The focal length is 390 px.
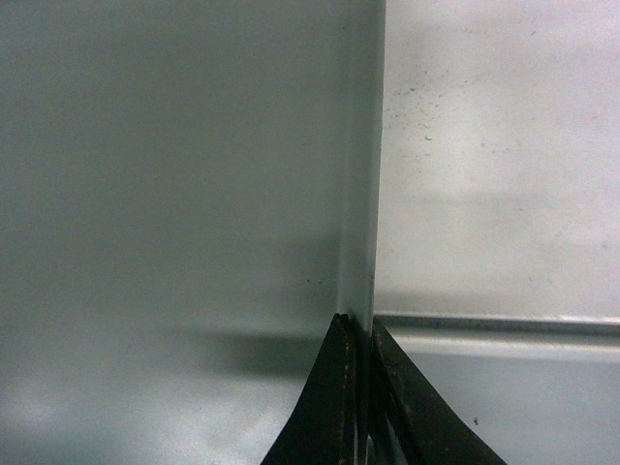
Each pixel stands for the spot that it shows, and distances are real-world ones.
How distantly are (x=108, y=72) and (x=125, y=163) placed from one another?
3.5 cm

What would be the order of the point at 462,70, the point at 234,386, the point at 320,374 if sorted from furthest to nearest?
the point at 462,70
the point at 234,386
the point at 320,374

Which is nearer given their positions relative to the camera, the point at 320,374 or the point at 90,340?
the point at 320,374

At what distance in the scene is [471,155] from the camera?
0.122 metres

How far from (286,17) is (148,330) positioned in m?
0.106

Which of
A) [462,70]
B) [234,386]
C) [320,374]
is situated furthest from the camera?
[462,70]

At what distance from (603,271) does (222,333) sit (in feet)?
0.362

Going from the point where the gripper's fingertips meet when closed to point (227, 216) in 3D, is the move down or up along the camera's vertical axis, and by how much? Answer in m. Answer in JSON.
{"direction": "up", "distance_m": 0.030}

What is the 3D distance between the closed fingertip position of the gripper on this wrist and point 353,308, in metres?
0.005

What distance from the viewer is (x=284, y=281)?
11.1cm

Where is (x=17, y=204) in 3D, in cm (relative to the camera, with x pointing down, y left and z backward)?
(-1.2, 10.1, -12.9)

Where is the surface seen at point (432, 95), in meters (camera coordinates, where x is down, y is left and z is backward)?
(-0.047, -0.038, -0.127)

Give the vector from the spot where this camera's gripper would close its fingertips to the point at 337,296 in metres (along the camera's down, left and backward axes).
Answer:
(-0.007, 0.003, -0.007)

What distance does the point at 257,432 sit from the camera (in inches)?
4.12

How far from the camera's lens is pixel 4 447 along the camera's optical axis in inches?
4.54

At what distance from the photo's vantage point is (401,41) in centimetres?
12.8

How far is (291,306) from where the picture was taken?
109 millimetres

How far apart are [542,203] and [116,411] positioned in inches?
5.54

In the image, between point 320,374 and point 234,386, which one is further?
point 234,386

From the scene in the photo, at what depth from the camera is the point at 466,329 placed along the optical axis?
110mm

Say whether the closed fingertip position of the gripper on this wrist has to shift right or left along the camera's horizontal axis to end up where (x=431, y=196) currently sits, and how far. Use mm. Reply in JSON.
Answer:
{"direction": "right", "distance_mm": 27}

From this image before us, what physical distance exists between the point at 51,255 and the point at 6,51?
7.7 centimetres

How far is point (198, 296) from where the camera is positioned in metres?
0.114

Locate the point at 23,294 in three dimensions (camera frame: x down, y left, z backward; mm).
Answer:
(18, 94, -123)

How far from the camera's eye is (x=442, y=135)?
0.124 m

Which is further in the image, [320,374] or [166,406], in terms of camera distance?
[166,406]

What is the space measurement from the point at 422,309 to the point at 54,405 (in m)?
0.113
